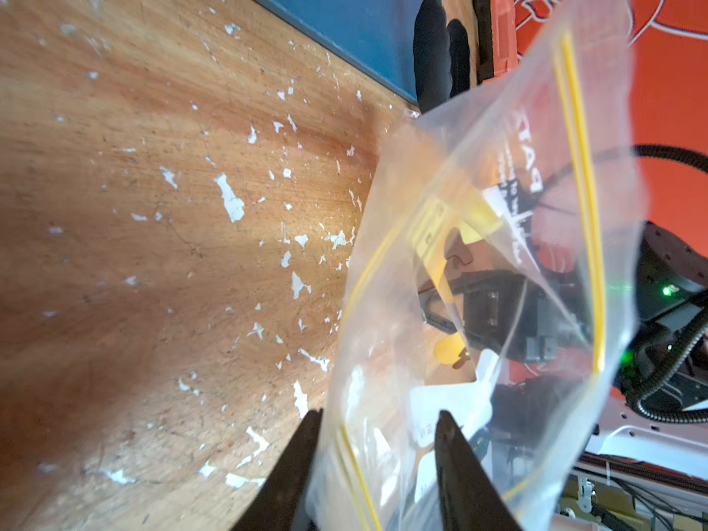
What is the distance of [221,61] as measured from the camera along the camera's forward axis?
13.4cm

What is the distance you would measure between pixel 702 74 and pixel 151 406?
2.902ft

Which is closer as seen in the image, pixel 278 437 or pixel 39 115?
pixel 39 115

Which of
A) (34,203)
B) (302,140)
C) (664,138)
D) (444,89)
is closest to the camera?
(34,203)

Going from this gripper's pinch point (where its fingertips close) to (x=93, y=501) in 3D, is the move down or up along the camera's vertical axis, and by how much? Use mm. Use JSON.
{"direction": "down", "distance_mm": 19}

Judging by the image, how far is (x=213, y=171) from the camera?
0.431 feet

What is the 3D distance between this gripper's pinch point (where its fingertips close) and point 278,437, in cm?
8.2

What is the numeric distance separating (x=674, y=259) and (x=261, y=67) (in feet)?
0.988

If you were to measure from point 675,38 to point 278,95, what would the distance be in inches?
31.10

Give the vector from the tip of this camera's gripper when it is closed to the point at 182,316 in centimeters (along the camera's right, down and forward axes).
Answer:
(-7.4, -3.0, 2.5)

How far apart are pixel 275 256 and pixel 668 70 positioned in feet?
2.639

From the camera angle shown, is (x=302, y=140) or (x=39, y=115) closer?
(x=39, y=115)

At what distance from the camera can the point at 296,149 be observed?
0.555 feet

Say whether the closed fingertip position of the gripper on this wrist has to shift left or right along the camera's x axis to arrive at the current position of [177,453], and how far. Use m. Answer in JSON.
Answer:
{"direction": "left", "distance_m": 0.074}

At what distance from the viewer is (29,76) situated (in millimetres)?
91

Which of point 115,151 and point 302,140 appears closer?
point 115,151

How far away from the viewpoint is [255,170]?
14.8 centimetres

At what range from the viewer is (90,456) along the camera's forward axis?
10.1 cm

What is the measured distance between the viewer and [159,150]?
116 millimetres

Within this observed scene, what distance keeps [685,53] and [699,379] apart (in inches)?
25.41

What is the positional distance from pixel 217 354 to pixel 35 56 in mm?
104

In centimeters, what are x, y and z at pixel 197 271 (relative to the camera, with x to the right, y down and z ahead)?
(-6.2, 0.2, 12.6)

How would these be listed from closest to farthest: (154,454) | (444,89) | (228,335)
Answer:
1. (154,454)
2. (228,335)
3. (444,89)

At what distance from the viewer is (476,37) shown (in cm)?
53.7

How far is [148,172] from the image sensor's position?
0.113 meters

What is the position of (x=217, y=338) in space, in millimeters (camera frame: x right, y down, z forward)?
(-56, 28, 132)

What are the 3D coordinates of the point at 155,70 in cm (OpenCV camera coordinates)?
(-7.2, -6.7, 11.5)
